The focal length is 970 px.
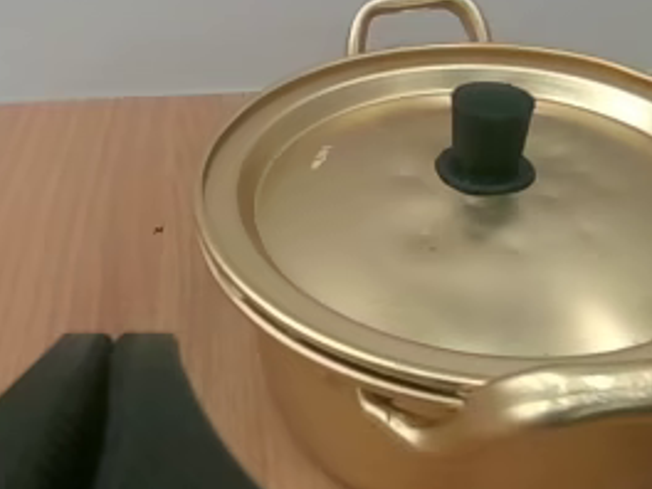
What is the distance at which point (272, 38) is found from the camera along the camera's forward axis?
0.469 metres

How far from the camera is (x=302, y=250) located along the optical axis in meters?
0.263

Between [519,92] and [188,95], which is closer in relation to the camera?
[519,92]

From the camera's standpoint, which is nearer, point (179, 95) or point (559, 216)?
point (559, 216)

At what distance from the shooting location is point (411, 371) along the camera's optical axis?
225 mm

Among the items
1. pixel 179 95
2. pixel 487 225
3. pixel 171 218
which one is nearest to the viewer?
pixel 487 225

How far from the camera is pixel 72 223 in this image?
0.394 metres

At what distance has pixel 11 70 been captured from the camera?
0.468 meters

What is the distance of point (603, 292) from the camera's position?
0.245 metres

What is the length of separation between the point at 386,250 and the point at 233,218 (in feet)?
0.148

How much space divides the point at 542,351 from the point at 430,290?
0.101 ft

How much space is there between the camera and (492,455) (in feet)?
0.792

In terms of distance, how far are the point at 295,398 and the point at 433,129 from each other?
0.095 m

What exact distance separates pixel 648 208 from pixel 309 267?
9.4cm

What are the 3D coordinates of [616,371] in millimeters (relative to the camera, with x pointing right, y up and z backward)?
(55, -24, -196)

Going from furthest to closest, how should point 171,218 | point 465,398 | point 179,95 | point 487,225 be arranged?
1. point 179,95
2. point 171,218
3. point 487,225
4. point 465,398

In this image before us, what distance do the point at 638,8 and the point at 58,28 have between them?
28.4 centimetres

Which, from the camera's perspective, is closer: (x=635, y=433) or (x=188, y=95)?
(x=635, y=433)

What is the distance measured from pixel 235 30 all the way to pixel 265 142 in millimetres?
174

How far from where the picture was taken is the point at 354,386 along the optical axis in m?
0.239

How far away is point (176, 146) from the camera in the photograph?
1.455 feet

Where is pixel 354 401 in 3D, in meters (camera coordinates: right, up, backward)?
(0.006, -0.038, -0.245)

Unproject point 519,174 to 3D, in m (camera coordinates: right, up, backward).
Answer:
(0.053, 0.020, -0.276)
